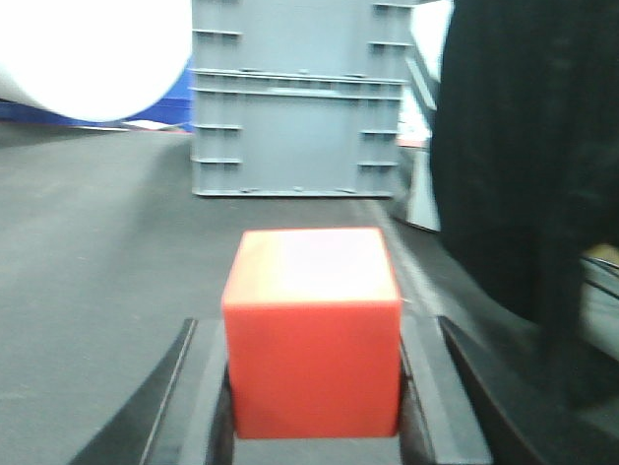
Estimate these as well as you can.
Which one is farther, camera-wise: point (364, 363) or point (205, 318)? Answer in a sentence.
I think point (205, 318).
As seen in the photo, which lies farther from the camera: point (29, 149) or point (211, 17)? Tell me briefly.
Point (29, 149).
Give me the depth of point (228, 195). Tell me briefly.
992 mm from the camera.
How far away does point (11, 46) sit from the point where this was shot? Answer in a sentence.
It's about 1169 mm away.
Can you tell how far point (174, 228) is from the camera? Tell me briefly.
Estimated at 822 mm.
